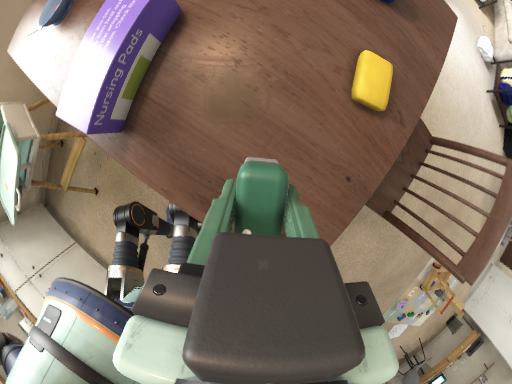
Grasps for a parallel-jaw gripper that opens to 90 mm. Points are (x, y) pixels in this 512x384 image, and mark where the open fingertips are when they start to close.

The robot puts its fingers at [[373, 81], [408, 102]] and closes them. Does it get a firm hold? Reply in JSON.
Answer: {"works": false, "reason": "finger_hits_object"}

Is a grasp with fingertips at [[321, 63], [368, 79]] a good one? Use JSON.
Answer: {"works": false, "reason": "finger_hits_object"}

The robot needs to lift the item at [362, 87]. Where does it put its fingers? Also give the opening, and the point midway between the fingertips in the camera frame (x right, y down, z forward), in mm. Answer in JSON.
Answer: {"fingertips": [[343, 84], [384, 113]], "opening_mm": 84, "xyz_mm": [169, -144, 248]}

